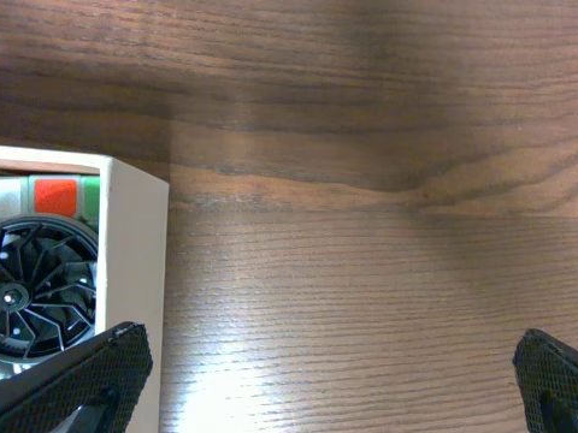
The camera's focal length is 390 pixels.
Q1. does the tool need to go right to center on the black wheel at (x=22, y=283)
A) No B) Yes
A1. A

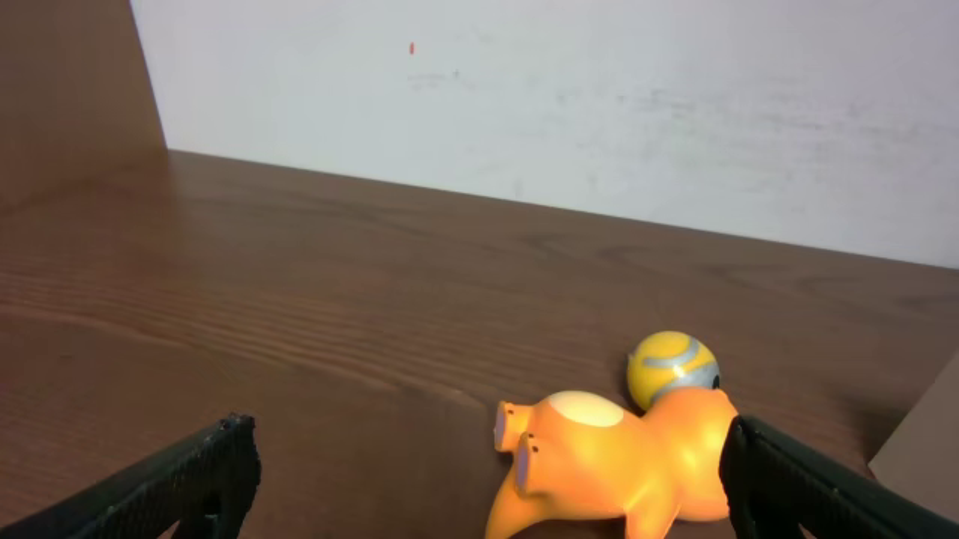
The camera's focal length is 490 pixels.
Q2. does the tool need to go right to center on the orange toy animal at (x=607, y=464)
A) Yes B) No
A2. A

